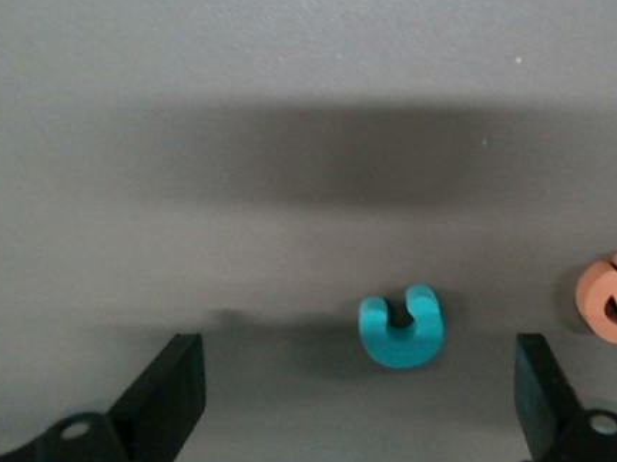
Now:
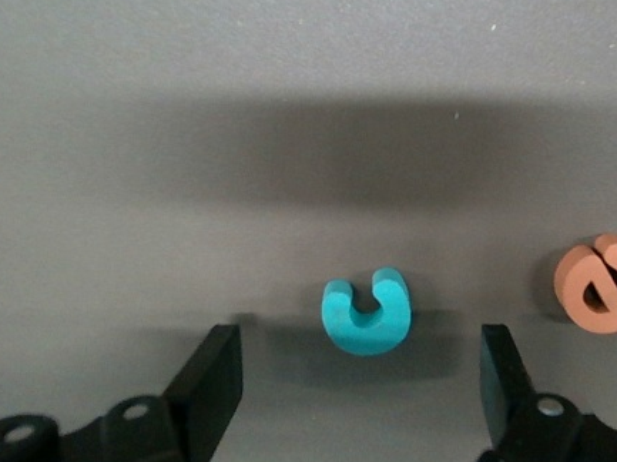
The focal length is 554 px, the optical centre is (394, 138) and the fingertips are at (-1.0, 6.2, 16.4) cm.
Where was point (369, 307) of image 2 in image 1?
[403, 321]
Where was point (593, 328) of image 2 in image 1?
[614, 339]
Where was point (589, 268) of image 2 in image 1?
[609, 283]
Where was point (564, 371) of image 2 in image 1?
[589, 379]
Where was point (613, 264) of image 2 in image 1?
out of view
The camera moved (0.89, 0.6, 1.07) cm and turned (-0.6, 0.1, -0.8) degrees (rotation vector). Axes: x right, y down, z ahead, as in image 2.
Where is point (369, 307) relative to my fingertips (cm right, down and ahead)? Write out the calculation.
In image 1: (403, 321)
Lens distortion: small
Corrected for the turn = (403, 321) rotated by (0.6, -0.1, 0.8) degrees = (399, 315)
Parallax in x = 399 - 369 = 30 px
Pixels from centre = 399 - 394 = 5 px
Depth = (focal length × move right - pixels from centre × move ahead) / parallax = (554 × 0.89 - 5 × 1.07) / 30 = (493.06 - 5.35) / 30 = 487.71 / 30 = 16.3 cm
Right of the camera = (x - centre x) × depth / focal length = (369 - 394) × 16.3 / 554 = -0.7 cm
Down from the camera = (y - centre y) × depth / focal length = (307 - 138) × 16.3 / 554 = 5.0 cm
Offset = (right, down, depth) - fingertips = (-0.7, 5.0, 16.3) - (-1.0, 6.2, 16.4) = (0.3, -1.2, -0.1) cm
If I closed now, would that point be between the fingertips? maybe
